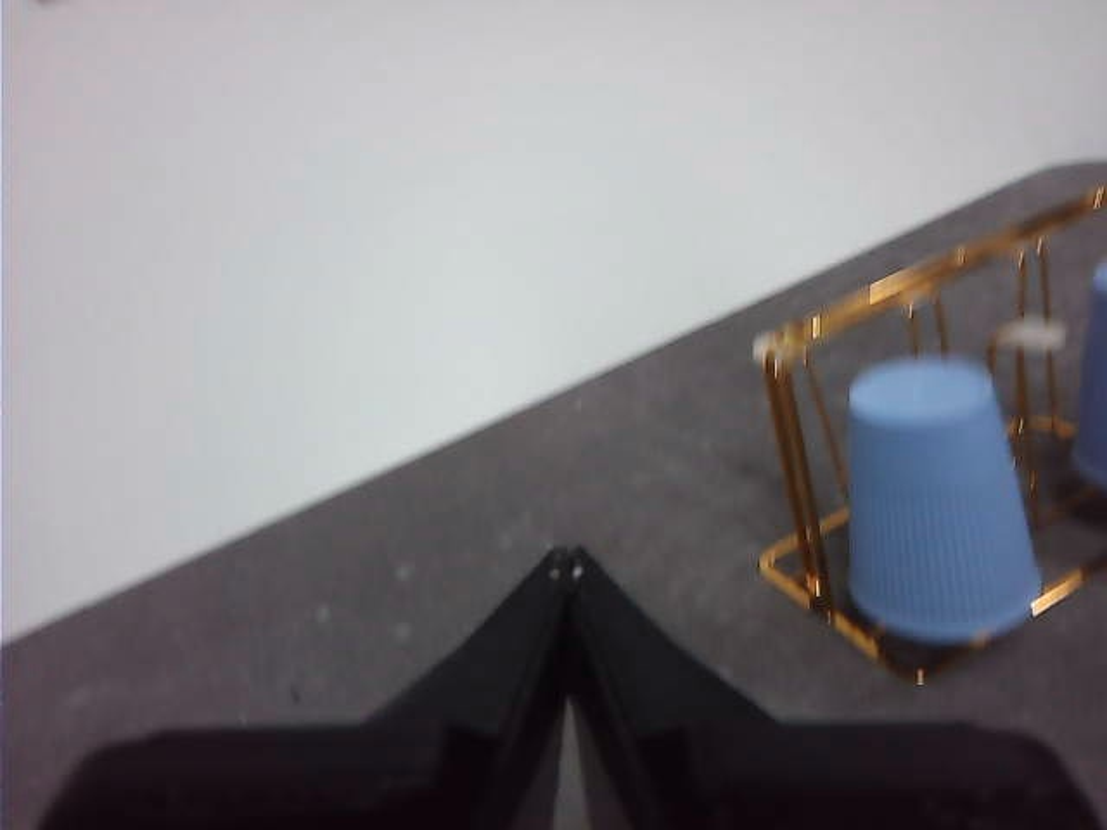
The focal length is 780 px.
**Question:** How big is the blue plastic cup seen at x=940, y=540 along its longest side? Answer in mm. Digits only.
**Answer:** 125

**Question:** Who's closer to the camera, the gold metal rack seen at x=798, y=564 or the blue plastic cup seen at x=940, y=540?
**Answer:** blue plastic cup

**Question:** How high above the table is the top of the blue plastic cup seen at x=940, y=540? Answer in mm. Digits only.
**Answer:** 149

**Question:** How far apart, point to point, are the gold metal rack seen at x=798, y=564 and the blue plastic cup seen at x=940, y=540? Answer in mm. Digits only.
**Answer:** 153

